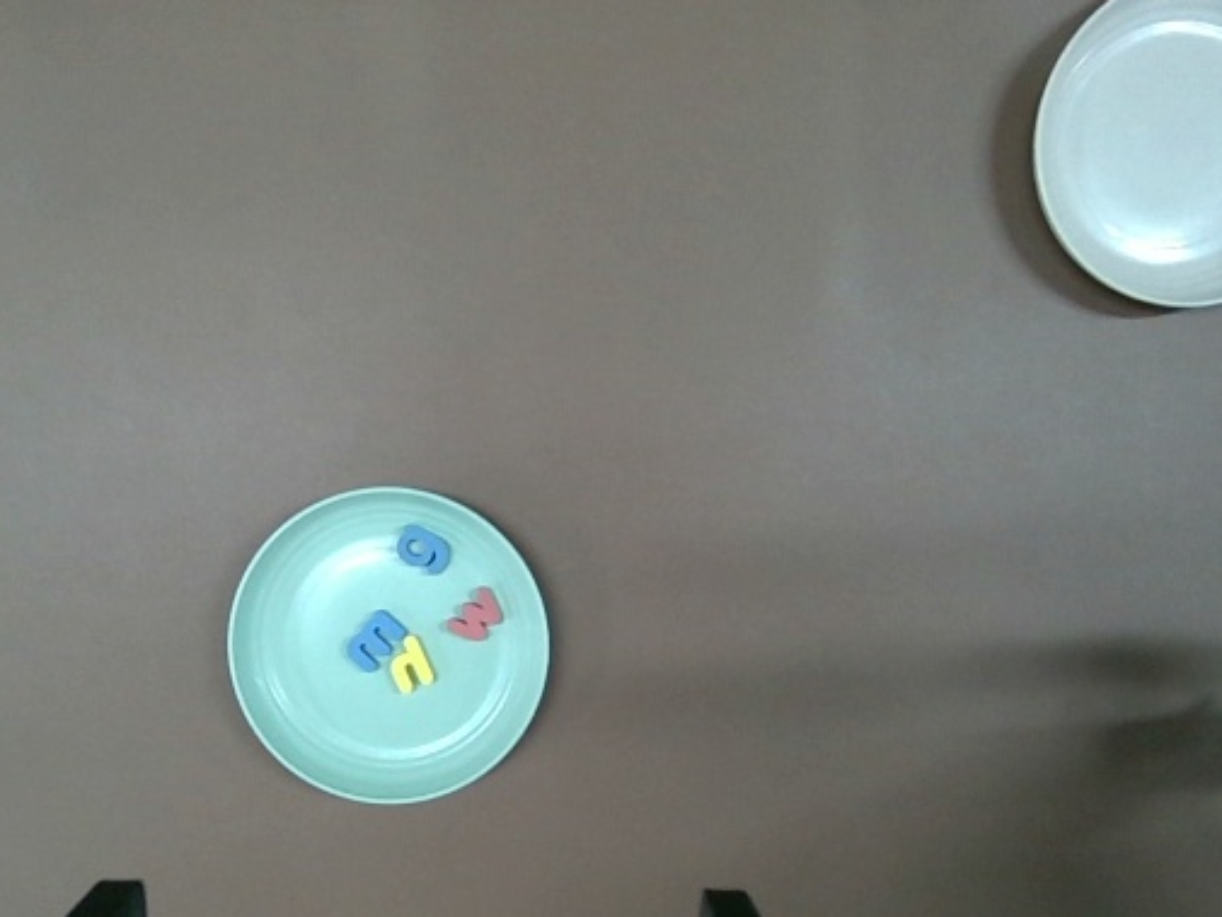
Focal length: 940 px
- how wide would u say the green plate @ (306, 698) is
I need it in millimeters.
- 200 millimeters.
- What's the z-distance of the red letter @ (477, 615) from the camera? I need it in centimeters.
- 60.0 centimeters.
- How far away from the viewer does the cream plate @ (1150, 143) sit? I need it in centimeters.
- 57.7 centimeters.
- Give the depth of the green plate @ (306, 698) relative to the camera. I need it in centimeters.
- 60.4 centimeters.
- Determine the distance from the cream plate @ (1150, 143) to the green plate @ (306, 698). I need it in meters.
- 0.632 meters.
